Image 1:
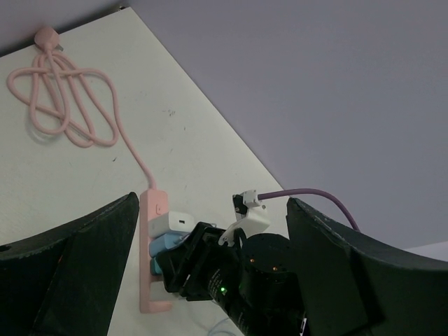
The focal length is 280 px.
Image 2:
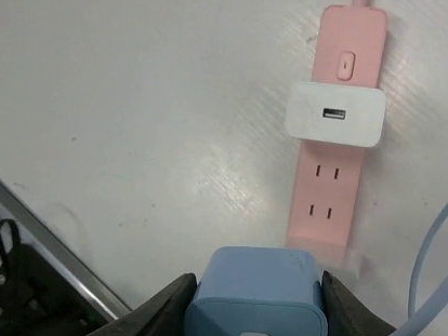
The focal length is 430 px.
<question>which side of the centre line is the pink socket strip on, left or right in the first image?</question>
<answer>Left</answer>
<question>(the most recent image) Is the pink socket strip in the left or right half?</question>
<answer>Right</answer>
